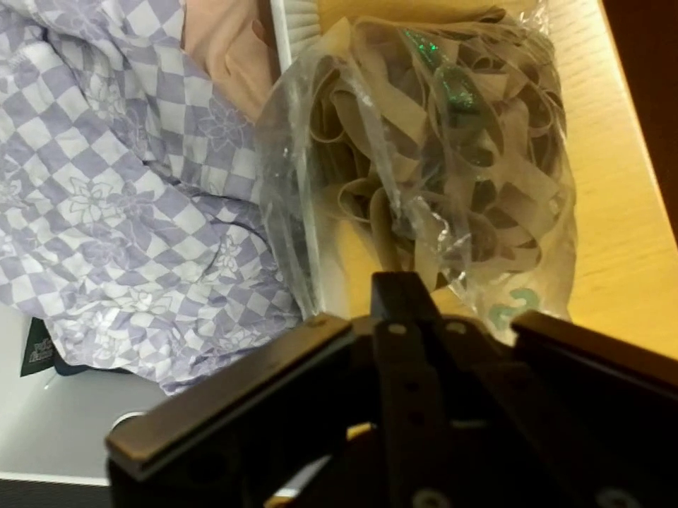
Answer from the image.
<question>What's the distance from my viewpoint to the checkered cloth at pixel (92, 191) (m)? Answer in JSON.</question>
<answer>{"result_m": 0.28}</answer>
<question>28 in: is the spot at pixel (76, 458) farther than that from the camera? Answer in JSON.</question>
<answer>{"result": false}</answer>
